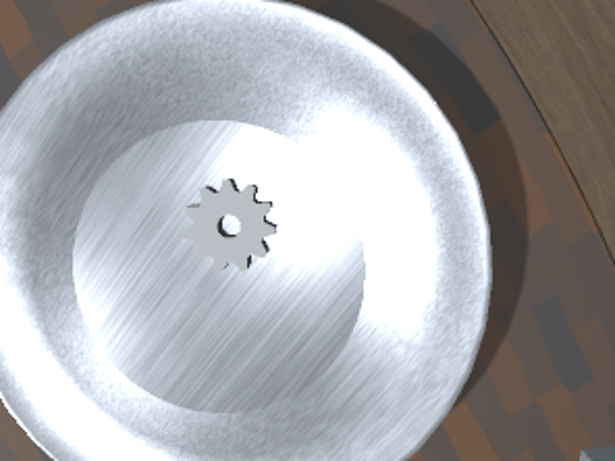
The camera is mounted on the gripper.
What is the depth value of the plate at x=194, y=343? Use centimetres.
22.7
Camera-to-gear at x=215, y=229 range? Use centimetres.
21.0
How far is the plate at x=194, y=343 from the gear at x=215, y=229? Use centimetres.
5.2
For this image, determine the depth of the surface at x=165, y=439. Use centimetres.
22.6
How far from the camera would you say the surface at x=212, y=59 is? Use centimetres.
20.5
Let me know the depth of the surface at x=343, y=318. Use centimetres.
22.5
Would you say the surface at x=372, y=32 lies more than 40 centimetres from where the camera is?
No
